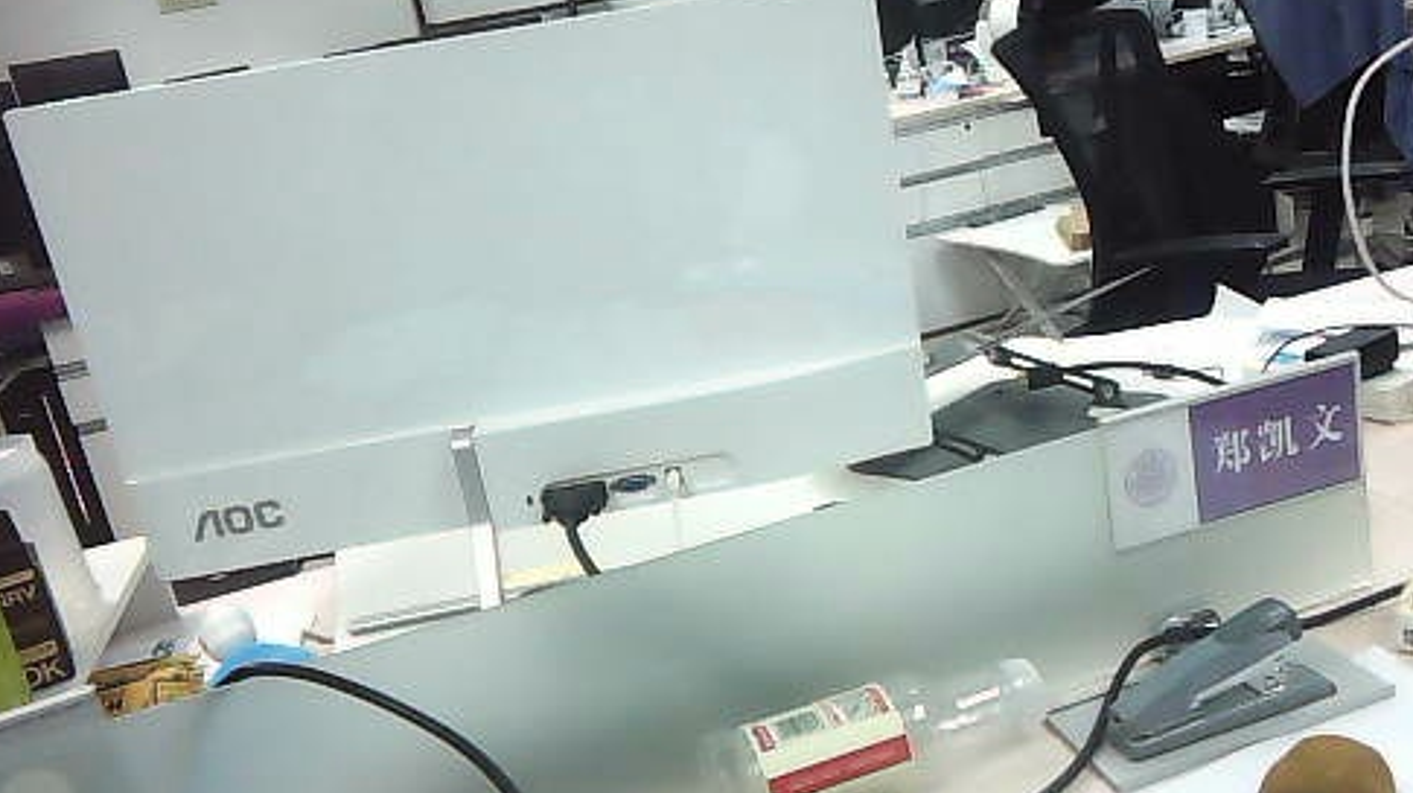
* **breadth of the stapler at (1236, 677) (cm):** 5.2
* **the stapler at (1236, 677) end-to-end length (cm):** 11.4
* **spatial distance the plastic bottle at (866, 744) to the stapler at (1236, 677) (cm):** 21.9
* **the plastic bottle at (866, 744) z distance from camera (cm):** 72.6
* **the stapler at (1236, 677) z-depth (cm):** 76.2
